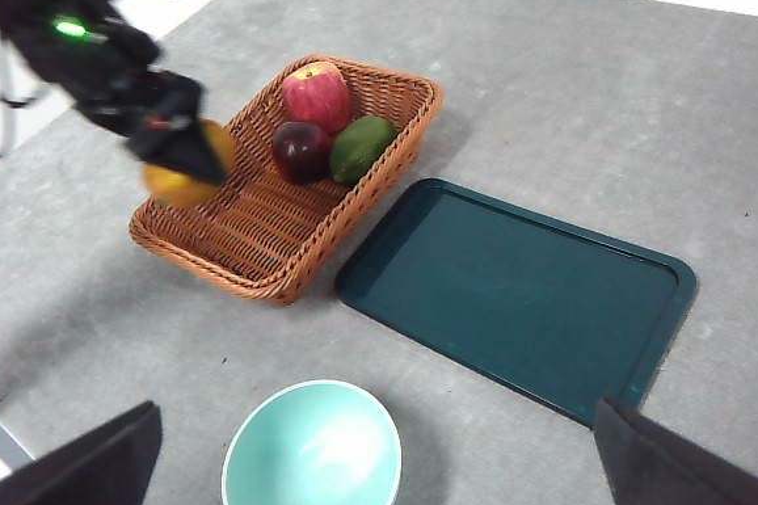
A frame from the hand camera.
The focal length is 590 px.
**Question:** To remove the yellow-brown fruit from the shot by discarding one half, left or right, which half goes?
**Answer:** left

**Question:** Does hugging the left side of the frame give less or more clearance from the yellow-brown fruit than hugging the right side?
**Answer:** less

